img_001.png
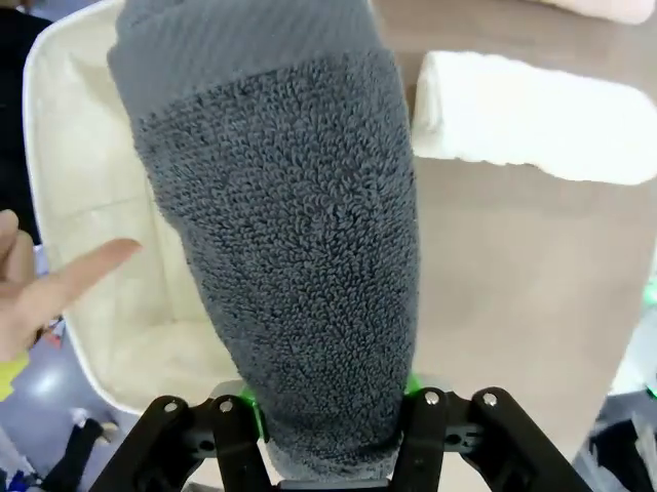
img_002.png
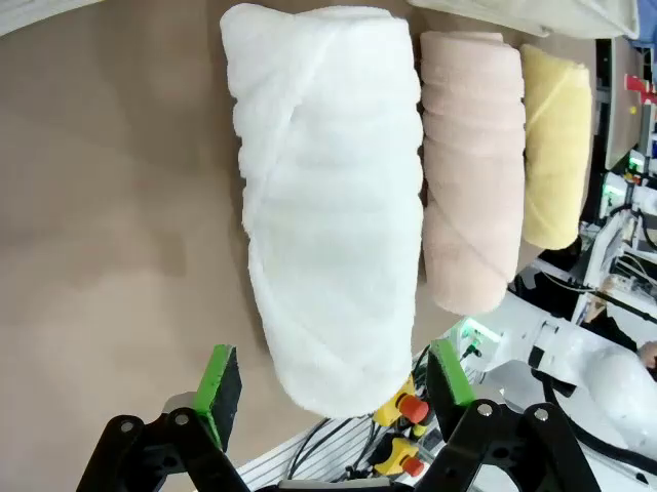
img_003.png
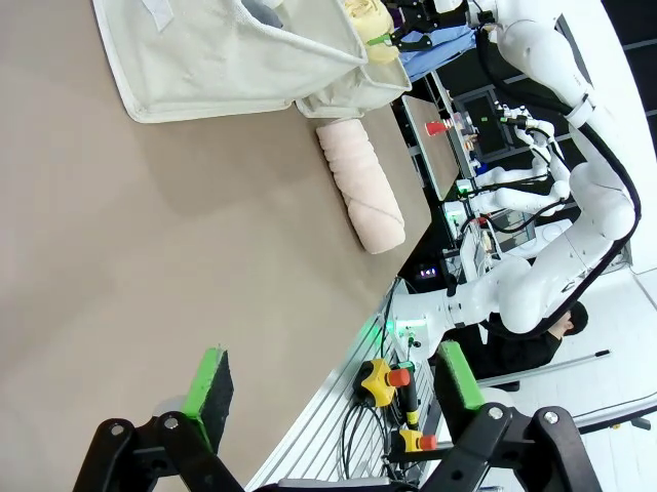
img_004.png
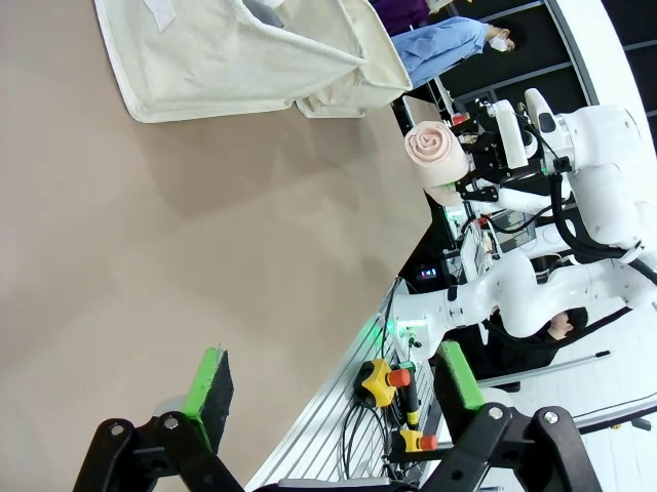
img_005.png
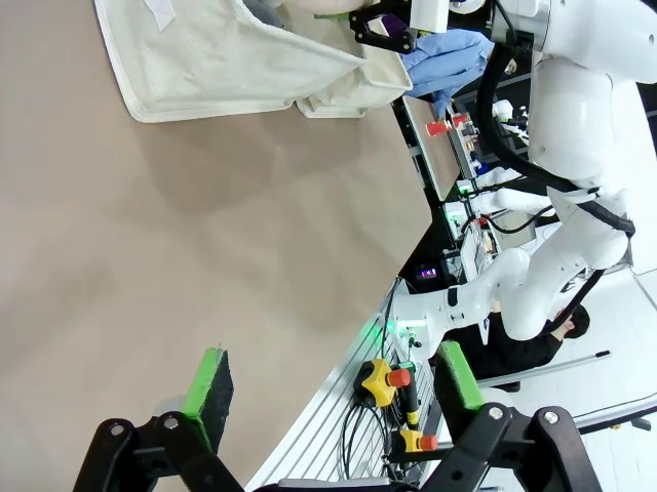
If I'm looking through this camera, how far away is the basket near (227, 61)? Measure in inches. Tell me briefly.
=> 9.9 inches from the camera.
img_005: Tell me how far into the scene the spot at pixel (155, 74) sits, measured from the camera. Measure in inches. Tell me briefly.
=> Maybe 9.9 inches.
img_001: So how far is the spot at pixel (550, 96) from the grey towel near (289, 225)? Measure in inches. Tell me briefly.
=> approx 8.5 inches
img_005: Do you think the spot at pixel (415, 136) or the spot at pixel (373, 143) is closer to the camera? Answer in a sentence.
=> The spot at pixel (373, 143) is nearer the lens.
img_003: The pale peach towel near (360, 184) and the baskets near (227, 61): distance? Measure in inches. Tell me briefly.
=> Estimated: 12.8 inches.
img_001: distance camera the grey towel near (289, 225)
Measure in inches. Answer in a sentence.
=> The depth is 3.3 inches.
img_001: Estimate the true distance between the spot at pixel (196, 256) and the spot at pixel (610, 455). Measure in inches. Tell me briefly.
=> About 78.0 inches.
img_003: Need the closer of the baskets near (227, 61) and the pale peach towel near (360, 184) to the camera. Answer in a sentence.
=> That would be the baskets.
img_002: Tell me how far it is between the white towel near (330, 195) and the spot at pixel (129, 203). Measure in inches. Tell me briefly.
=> 3.7 inches or so.
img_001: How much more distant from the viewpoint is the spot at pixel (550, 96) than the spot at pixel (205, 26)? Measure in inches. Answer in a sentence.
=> Depth difference is 5.2 inches.
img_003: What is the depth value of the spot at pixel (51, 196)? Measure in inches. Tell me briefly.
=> 7.8 inches or so.
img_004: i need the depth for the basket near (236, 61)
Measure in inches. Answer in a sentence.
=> The camera is 10.2 inches from the basket near (236, 61).
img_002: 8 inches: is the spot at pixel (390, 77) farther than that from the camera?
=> No.
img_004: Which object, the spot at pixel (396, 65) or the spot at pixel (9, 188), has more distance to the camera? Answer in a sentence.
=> The spot at pixel (396, 65) is the more distant one.
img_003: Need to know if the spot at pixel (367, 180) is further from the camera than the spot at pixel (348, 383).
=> No.
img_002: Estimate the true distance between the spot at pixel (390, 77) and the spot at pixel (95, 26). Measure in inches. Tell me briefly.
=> Around 5.1 inches.
